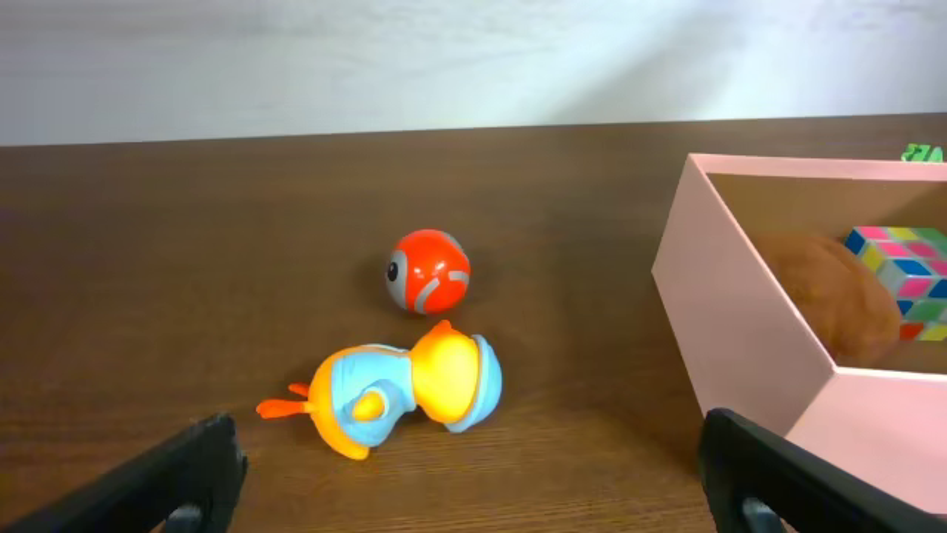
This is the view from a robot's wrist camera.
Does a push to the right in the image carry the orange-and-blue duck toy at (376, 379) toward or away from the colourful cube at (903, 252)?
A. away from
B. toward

B.

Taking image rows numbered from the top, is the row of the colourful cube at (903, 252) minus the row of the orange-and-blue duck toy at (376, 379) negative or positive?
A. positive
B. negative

B.

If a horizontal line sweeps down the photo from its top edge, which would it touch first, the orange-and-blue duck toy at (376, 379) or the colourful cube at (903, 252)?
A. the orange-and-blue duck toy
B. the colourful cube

B.

